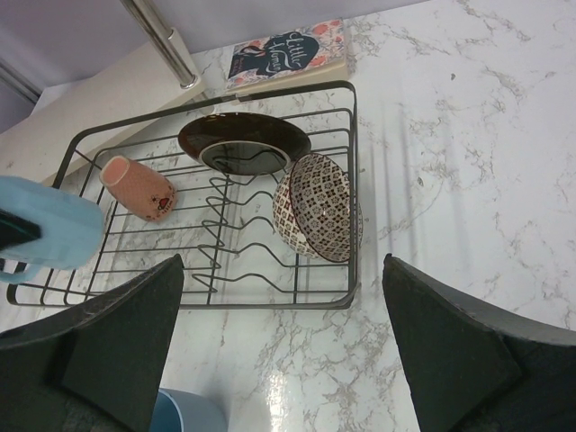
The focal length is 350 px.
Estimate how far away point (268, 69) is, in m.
0.566
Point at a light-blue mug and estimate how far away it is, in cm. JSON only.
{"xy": [70, 220], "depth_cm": 34.6}
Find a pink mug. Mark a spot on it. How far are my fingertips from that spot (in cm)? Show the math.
Where the fingertips would meet: at (281, 266), depth ≈ 14.9 cm
Pink mug: at (139, 188), depth ≈ 45.0 cm
Forward = object depth − fingertip depth = 45.0 − 14.9 = 30.1 cm
Right of the fingertips ≈ -18.7 cm
Down from the fingertips ≈ -5.7 cm
Total distance = √(forward² + right² + down²) = √(30.1² + (-18.7)² + (-5.7)²) = 35.9 cm
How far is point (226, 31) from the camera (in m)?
0.655
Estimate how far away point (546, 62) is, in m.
0.450
